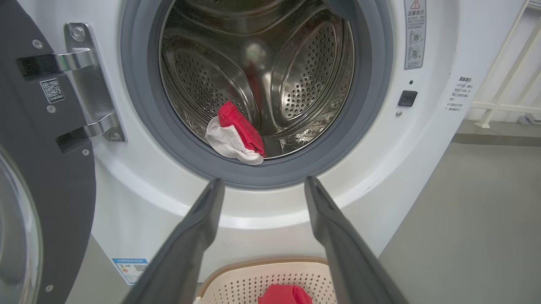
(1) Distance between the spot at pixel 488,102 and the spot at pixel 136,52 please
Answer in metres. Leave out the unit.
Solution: 1.728
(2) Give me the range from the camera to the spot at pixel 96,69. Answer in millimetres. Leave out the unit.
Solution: 220
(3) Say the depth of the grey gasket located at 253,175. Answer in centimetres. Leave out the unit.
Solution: 35.0
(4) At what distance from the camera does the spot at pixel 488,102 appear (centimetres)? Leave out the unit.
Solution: 115.6
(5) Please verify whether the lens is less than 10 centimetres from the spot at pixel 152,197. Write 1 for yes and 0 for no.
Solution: 0
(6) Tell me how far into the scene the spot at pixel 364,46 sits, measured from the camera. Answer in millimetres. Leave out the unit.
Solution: 248
